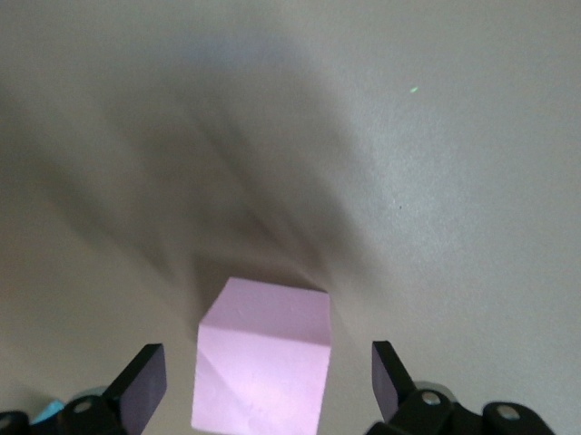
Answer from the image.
What tool-frame translation puts the tip on the pink block at x=262, y=362 (inches)? Approximately 0.1 in left, 0.2 in down and 0.2 in back.
